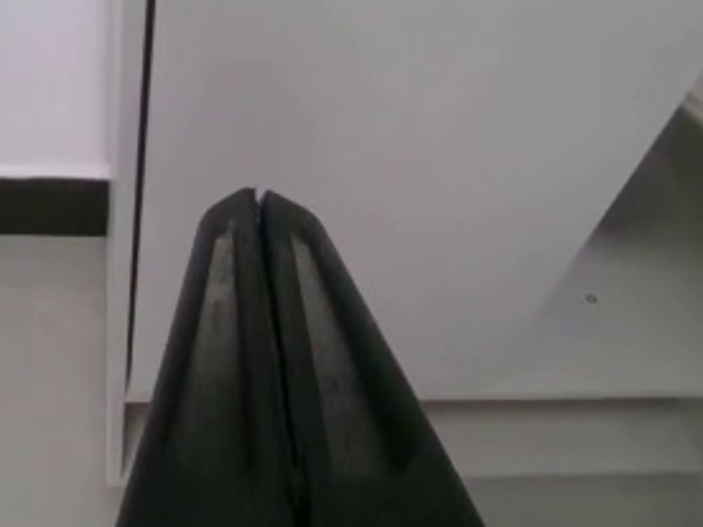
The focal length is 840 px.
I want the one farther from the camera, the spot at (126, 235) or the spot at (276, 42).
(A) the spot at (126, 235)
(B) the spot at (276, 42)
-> (A) the spot at (126, 235)
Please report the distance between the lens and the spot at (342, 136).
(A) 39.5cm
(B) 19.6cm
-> (A) 39.5cm
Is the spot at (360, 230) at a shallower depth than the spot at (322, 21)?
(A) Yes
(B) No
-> (B) No
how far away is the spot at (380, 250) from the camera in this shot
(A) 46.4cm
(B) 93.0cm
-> (A) 46.4cm
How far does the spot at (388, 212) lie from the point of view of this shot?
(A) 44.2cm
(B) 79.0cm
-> (A) 44.2cm
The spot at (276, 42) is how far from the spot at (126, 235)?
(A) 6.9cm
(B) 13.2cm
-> (B) 13.2cm
